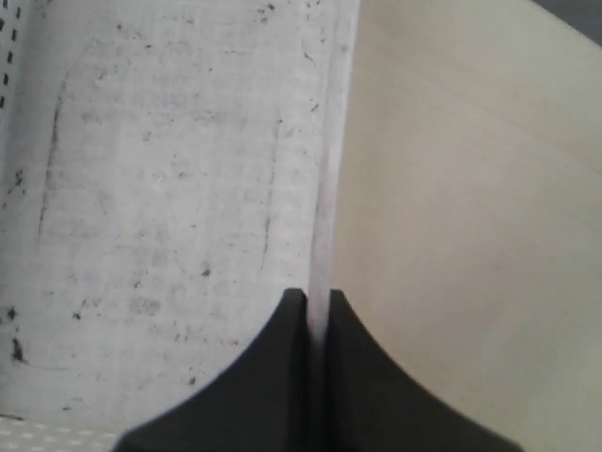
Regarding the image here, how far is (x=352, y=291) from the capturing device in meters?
0.187

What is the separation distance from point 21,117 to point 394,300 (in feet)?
0.561

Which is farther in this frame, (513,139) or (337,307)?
(513,139)

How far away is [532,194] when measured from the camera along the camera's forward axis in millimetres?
188

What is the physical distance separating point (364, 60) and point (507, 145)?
0.068 metres

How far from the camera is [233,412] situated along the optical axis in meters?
0.063

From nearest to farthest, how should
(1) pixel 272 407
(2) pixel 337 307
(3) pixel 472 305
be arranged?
(1) pixel 272 407 < (2) pixel 337 307 < (3) pixel 472 305

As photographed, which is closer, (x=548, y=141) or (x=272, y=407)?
(x=272, y=407)

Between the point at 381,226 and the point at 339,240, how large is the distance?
0.018 m

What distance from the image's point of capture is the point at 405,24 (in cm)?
19.5

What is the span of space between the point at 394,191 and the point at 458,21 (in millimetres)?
76

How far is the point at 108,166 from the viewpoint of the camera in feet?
0.632

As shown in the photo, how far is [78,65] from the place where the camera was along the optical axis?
195 mm

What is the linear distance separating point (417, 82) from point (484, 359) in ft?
0.375

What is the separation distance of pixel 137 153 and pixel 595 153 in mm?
187

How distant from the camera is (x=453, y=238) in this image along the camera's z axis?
7.39 inches

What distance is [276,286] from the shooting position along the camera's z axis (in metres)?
0.189

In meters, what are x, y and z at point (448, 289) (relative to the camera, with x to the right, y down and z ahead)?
(0.059, 0.033, 0.186)

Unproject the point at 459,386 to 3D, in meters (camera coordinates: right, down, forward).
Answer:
(0.062, 0.070, 0.183)

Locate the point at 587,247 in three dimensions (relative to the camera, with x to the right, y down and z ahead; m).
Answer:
(0.114, 0.016, 0.186)

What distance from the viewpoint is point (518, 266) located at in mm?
186

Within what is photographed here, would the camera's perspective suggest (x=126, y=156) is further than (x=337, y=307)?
Yes

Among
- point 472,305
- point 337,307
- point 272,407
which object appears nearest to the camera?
point 272,407
